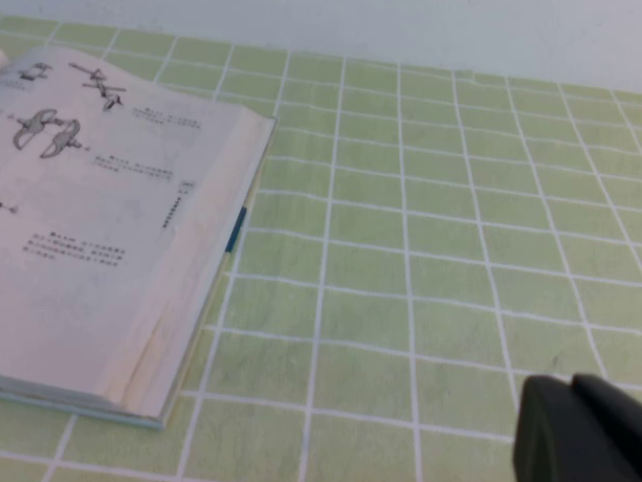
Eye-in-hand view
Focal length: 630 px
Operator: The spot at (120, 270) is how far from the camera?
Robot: The camera is 31.8cm from the spot at (120, 270).
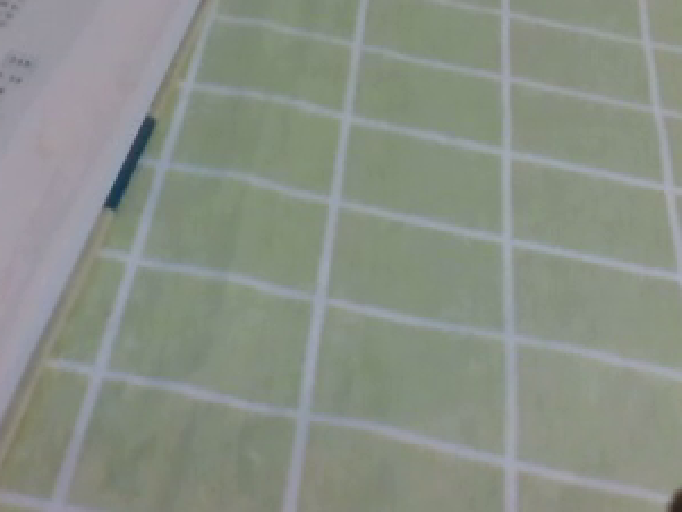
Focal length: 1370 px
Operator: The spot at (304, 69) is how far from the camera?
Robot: The camera is 42.2cm from the spot at (304, 69).
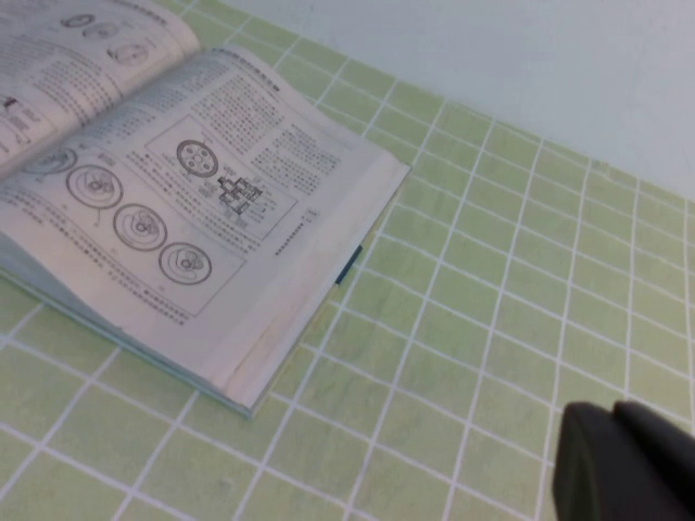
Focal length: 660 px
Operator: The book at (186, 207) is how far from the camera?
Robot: The camera is 40.7cm from the book at (186, 207).
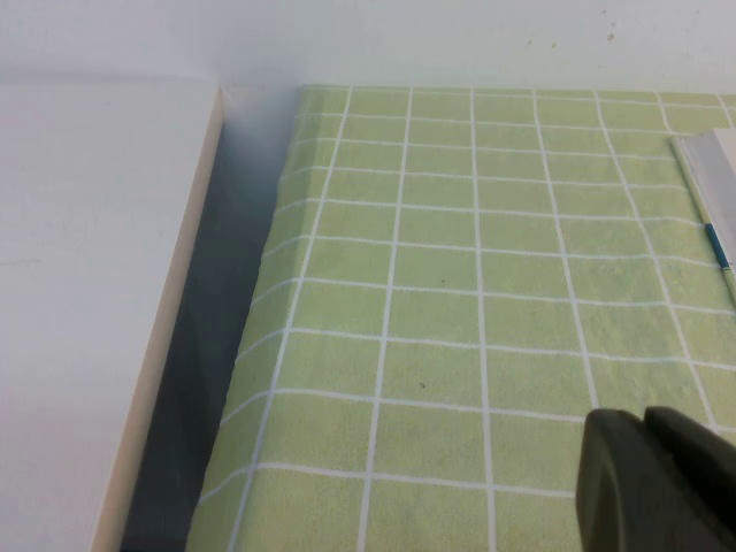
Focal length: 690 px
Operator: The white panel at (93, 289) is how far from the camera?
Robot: The camera is 39.1cm from the white panel at (93, 289).
